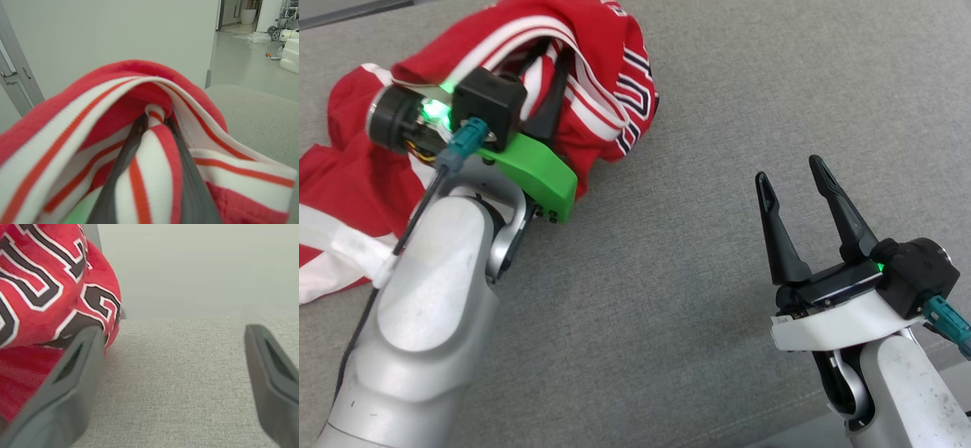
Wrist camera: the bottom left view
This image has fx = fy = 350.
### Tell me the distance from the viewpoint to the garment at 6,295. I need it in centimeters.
Around 20.3 cm

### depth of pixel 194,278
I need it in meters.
Around 0.745 m

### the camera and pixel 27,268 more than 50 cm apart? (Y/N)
N

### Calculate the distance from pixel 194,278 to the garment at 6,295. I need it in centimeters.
Around 58.0 cm

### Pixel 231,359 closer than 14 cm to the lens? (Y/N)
N

